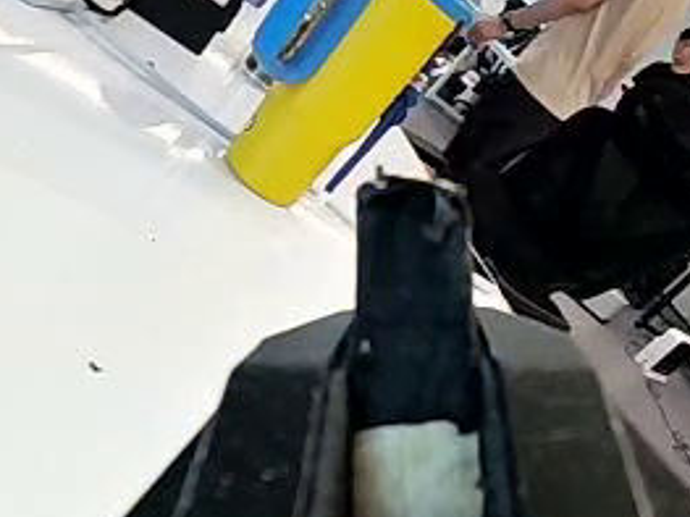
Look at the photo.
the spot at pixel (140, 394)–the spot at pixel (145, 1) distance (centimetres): 50.2
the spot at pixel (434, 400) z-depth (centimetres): 7.4
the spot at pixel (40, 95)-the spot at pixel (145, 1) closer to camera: spot at pixel (40, 95)
